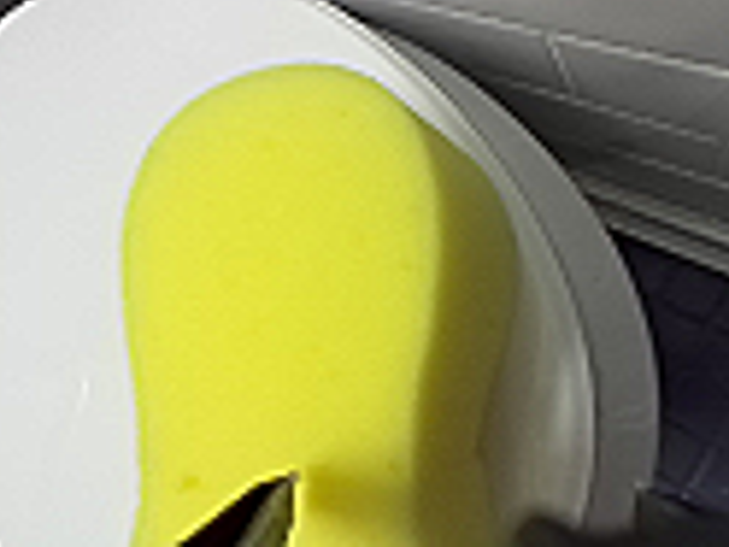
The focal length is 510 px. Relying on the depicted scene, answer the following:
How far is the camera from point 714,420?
499mm

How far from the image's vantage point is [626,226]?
1.742 ft

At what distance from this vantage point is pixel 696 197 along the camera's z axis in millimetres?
367

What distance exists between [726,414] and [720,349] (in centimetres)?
6.3

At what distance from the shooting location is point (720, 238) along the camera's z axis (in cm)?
41.9

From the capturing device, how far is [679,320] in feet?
1.718

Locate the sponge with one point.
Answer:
[320, 302]

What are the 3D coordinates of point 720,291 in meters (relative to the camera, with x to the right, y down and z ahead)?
(0.358, 0.018, 0.507)

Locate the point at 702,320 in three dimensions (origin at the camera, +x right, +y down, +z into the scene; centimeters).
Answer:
(34.4, 4.8, 51.3)

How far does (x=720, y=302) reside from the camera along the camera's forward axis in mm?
506

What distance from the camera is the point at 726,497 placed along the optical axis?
19.22 inches

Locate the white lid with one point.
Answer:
(26, 291)

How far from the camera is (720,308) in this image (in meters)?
0.506

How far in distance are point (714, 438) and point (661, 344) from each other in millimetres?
101

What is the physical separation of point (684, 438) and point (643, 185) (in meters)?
0.278
